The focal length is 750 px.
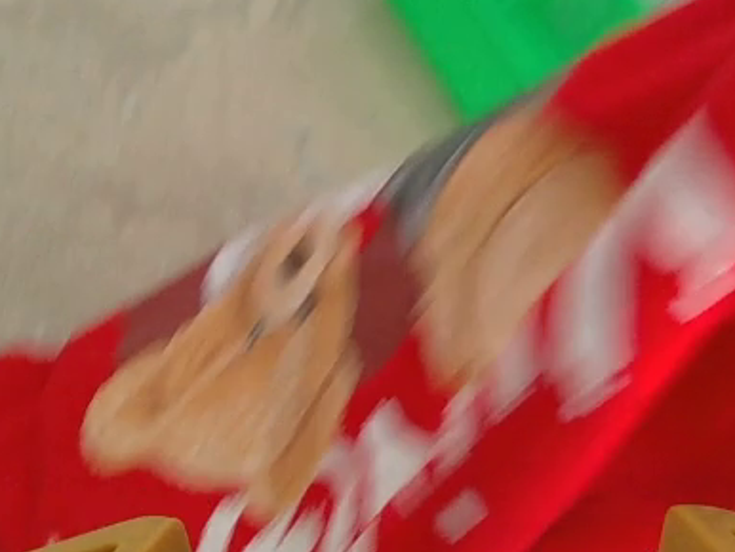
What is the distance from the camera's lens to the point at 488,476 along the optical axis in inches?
5.20

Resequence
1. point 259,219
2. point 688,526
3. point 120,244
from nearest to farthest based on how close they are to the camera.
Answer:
point 688,526 < point 120,244 < point 259,219

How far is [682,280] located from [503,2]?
0.737m

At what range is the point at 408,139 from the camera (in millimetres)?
580

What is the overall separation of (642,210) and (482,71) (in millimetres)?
486

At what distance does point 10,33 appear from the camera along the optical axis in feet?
1.482

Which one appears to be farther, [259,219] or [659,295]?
[259,219]

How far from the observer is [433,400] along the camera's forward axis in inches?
5.86

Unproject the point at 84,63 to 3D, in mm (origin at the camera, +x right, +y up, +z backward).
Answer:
(-174, 131, -466)

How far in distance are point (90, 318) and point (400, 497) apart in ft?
0.889

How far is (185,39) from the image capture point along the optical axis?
1.714ft

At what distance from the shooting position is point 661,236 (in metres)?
0.111

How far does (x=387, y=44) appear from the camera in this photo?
64.1cm

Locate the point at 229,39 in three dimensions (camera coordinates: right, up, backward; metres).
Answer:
(-0.100, 0.172, -0.545)

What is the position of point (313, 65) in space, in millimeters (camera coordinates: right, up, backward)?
(-41, 162, -576)

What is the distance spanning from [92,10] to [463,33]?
0.271 metres

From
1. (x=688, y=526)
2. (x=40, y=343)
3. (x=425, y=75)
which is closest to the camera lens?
(x=688, y=526)

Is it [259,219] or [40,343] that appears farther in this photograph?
[259,219]

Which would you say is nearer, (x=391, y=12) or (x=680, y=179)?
(x=680, y=179)

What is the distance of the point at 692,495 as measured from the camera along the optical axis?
0.484 feet

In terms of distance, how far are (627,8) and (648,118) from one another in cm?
67.4

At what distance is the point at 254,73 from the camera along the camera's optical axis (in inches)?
21.13

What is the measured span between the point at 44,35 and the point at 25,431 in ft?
0.898
